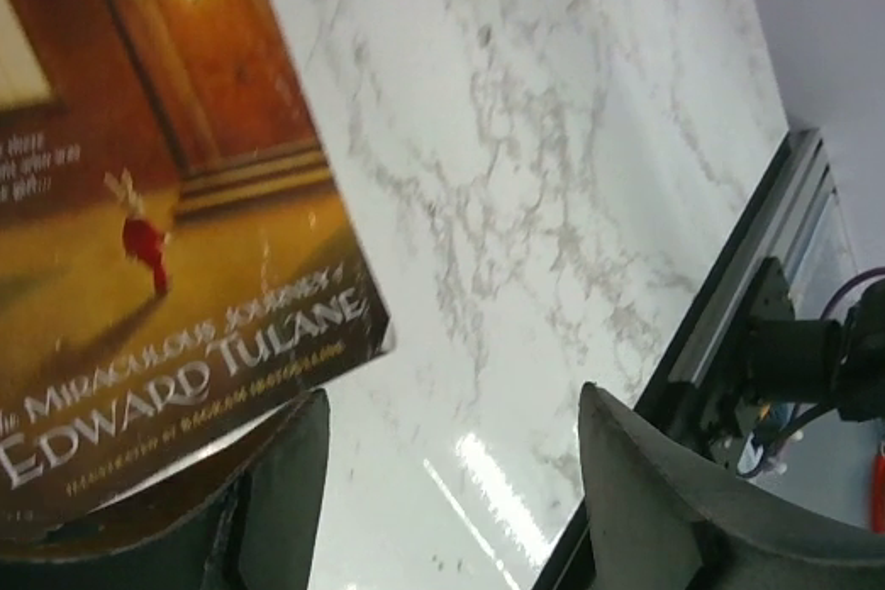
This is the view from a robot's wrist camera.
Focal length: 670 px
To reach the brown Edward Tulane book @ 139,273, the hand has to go left.
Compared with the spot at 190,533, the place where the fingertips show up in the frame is higher.
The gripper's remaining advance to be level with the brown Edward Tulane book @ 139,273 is 4.7 centimeters.
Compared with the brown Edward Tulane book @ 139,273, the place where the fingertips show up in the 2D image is lower.
